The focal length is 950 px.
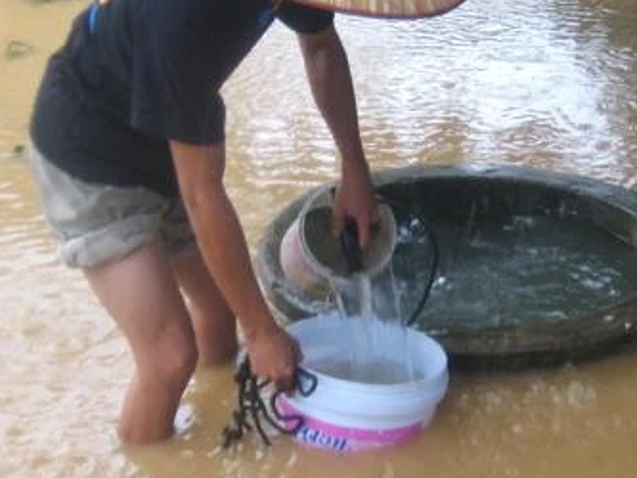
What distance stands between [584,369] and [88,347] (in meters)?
1.61

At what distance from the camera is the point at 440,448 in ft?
8.83

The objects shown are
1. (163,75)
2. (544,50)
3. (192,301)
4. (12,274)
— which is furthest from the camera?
(544,50)

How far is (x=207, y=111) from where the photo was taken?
204cm

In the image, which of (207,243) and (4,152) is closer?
(207,243)

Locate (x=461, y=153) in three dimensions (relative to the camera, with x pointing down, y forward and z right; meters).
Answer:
(-0.41, 4.54, 0.69)

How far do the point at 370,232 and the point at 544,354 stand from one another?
25.8 inches

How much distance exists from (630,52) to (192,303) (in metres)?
4.03

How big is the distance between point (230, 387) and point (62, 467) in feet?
1.82

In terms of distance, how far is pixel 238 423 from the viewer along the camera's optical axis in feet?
8.73

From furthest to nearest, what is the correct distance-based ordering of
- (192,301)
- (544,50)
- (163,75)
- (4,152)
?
1. (544,50)
2. (4,152)
3. (192,301)
4. (163,75)

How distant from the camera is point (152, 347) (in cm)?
252

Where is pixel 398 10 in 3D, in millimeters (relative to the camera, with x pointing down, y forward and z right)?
(-459, 1891, 161)

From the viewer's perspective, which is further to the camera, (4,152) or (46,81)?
(4,152)

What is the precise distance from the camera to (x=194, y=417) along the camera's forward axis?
9.36 ft

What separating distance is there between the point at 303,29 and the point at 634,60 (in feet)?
12.7

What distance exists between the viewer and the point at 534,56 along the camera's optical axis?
5.83 m

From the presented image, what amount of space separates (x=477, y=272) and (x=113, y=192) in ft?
5.20

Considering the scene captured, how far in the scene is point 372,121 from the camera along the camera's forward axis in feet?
16.2

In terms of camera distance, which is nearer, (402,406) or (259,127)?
(402,406)

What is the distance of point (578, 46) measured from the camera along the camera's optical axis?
6020 millimetres

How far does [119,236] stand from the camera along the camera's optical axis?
2458mm

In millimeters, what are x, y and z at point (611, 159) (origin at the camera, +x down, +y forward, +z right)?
(-371, 4407, 1367)
